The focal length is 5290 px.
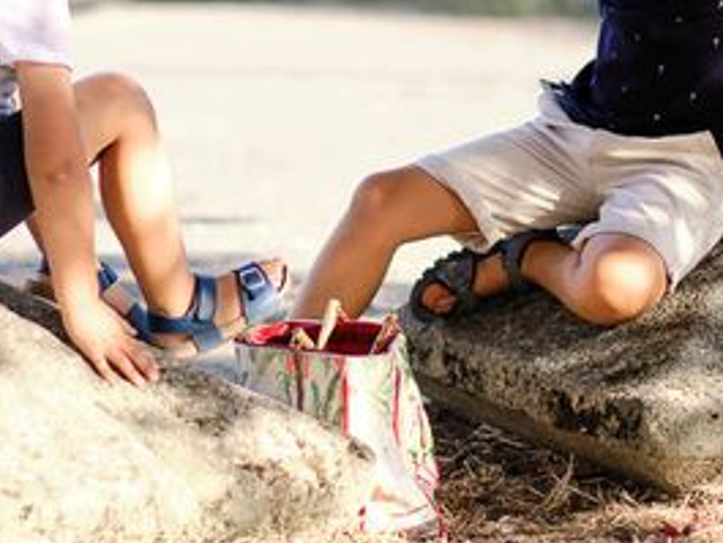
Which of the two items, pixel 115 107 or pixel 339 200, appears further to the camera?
pixel 339 200

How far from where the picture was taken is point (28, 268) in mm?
12462

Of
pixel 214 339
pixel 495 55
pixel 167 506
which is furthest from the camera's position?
pixel 495 55

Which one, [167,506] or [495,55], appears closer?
[167,506]

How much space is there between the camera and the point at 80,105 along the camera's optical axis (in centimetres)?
871

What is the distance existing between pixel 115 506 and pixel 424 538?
28.0 inches

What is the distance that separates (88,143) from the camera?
8.68 metres

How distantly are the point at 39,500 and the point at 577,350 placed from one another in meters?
1.65

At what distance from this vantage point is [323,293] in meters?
9.67

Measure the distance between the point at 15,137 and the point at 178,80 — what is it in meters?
9.76

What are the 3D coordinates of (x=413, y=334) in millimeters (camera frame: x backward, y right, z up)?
(-9785, 96, -116)

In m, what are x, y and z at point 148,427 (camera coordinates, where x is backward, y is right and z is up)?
(-8.09, -0.33, -0.24)

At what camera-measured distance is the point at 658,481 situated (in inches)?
345

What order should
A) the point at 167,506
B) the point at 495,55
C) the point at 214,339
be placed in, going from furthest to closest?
the point at 495,55
the point at 214,339
the point at 167,506

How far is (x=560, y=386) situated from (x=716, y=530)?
827mm

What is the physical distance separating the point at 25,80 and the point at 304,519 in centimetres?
81

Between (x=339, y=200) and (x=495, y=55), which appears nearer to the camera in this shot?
(x=339, y=200)

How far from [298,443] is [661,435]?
70 cm

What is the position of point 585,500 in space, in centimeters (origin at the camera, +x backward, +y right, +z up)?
(-881, 37, -38)

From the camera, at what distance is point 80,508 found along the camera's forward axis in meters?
7.76

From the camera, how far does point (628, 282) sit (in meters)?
9.00

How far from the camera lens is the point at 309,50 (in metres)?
20.0

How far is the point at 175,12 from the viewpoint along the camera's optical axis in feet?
73.3
